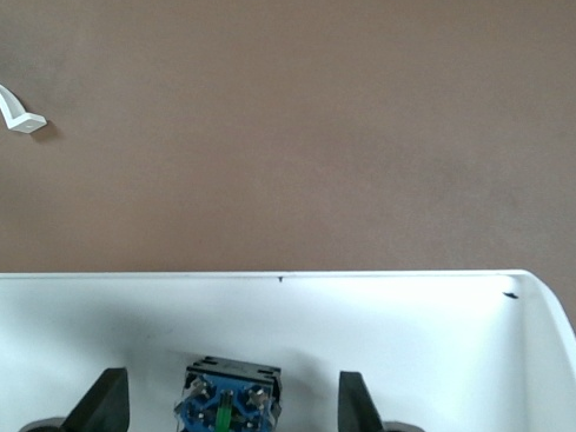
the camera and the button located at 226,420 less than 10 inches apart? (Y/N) Y
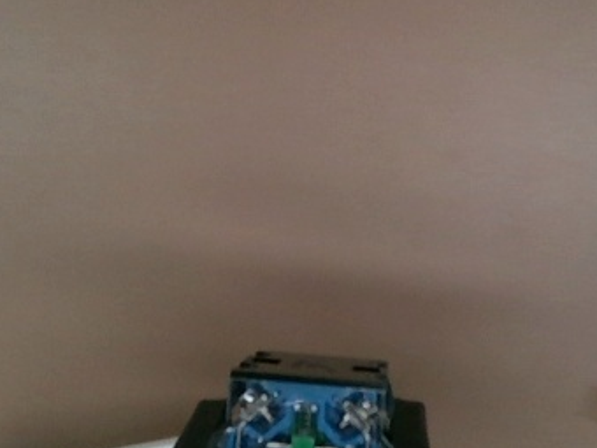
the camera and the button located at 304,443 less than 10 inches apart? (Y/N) Y
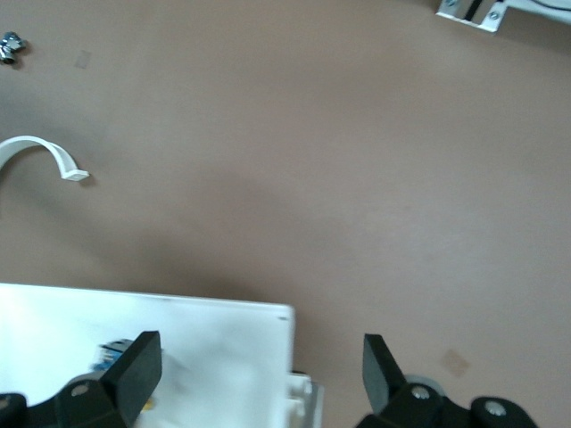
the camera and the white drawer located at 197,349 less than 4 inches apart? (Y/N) N
